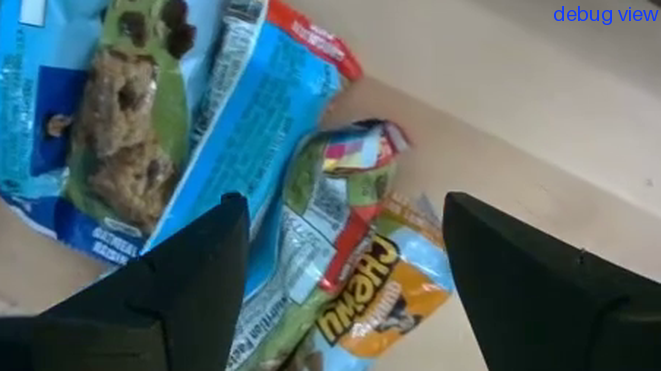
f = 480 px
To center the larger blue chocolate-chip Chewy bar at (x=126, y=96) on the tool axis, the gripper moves 5.7 cm to the left and 2.3 cm up.
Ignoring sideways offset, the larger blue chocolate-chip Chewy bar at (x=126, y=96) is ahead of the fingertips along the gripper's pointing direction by 2.0 cm.
